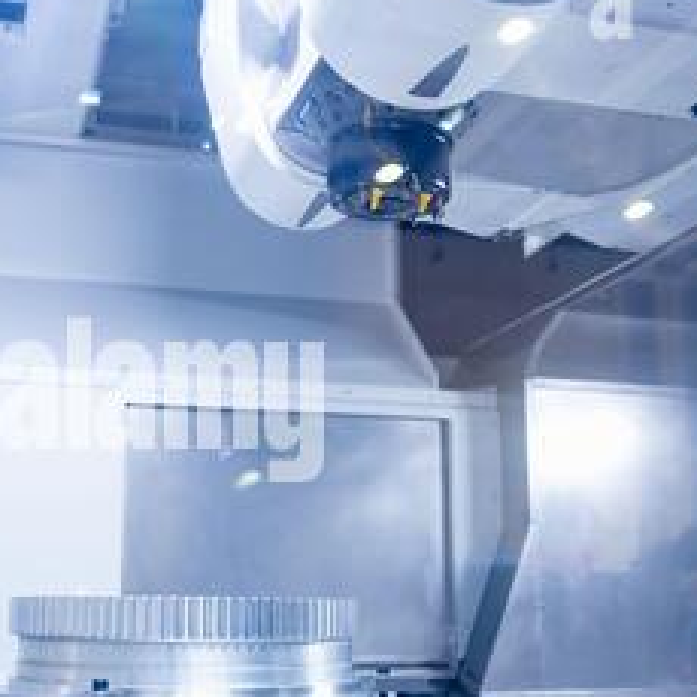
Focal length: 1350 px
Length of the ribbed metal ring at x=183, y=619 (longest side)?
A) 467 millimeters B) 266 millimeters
B) 266 millimeters
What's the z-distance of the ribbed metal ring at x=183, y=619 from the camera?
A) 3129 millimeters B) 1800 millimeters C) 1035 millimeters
C) 1035 millimeters
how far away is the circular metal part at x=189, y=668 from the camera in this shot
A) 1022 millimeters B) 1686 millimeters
A) 1022 millimeters
